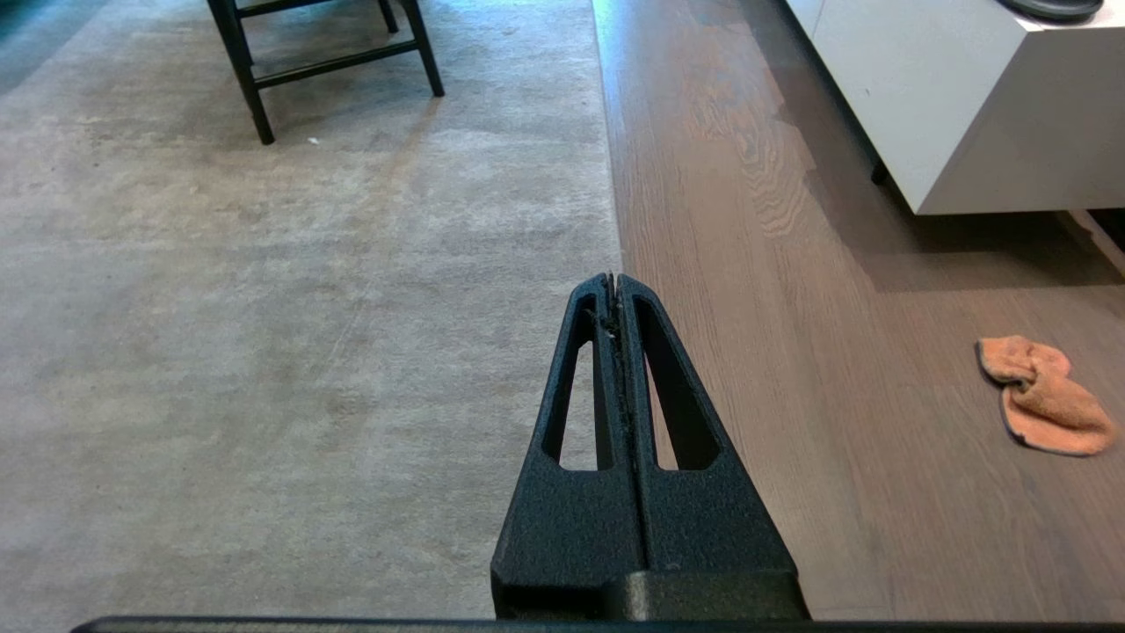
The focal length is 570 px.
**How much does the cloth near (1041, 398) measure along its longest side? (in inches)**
Approximately 7.7 inches.

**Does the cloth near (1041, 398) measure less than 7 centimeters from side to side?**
No.

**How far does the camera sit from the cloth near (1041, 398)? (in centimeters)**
Approximately 79.1 centimeters.

